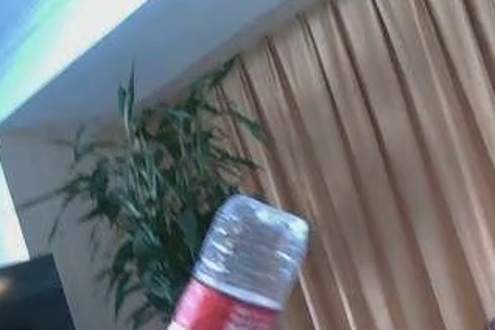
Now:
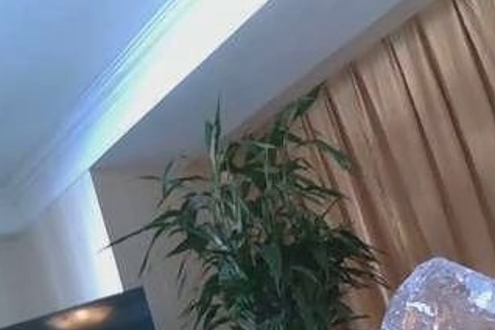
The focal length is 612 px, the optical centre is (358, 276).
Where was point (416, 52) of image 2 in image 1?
[330, 28]
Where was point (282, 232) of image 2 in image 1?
[197, 200]
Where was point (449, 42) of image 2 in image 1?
[361, 21]
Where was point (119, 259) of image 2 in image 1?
[24, 224]
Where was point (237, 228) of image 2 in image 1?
[151, 195]
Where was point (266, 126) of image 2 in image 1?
[182, 95]
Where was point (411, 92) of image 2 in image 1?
[324, 68]
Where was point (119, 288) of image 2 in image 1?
[25, 255]
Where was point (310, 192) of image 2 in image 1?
[224, 161]
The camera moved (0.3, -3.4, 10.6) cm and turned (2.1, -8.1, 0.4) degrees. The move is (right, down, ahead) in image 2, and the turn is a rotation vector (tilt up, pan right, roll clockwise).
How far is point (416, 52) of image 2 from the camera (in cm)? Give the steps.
In image 1: (330, 28)
Lens distortion: small
Without the rotation = (330, 28) rotated by (-2.1, 8.1, -0.4) degrees = (415, 53)
Shift in x = 415 - 416 = -1 px, too small to triangulate
Depth by eye: about 253.5 cm
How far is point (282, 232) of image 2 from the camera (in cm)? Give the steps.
In image 1: (197, 200)
Lens distortion: small
Without the rotation = (197, 200) rotated by (-2.1, 8.1, -0.4) degrees = (287, 225)
Shift in y = 225 - 232 = -7 px, too small to triangulate
Depth by eye: about 210.4 cm
